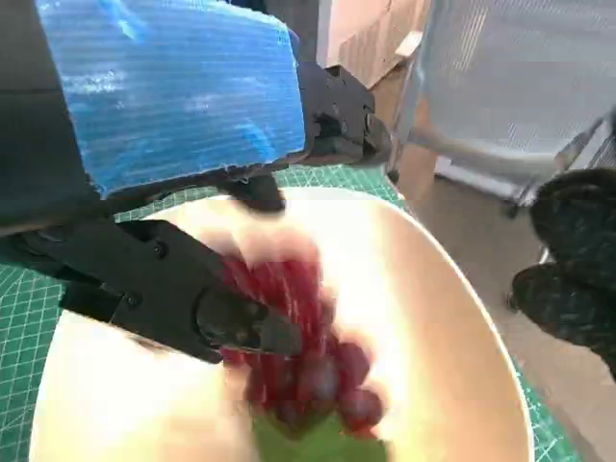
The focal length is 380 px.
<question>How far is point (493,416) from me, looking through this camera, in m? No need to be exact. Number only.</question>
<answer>0.20</answer>
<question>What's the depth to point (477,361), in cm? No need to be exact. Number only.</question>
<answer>21</answer>
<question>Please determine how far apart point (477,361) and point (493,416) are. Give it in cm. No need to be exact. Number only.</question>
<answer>3</answer>
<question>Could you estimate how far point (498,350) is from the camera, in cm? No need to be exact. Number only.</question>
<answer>21</answer>
